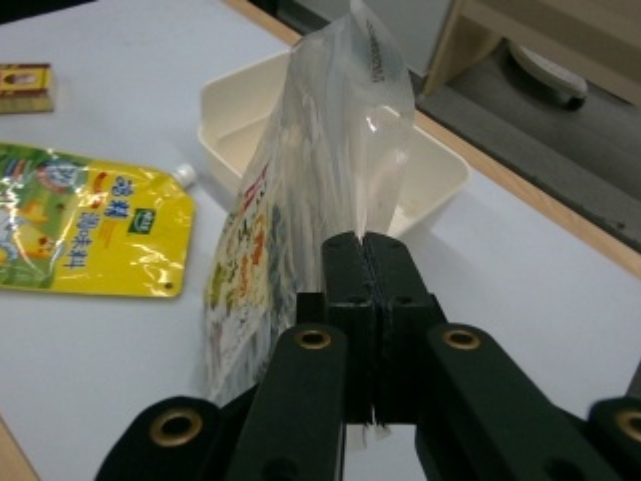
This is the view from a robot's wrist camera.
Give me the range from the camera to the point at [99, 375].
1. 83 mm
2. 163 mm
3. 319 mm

3.

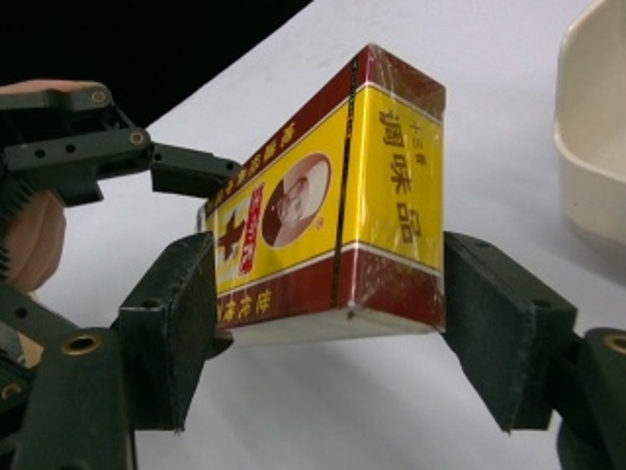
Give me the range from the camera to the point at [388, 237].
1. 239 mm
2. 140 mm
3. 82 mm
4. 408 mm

3.

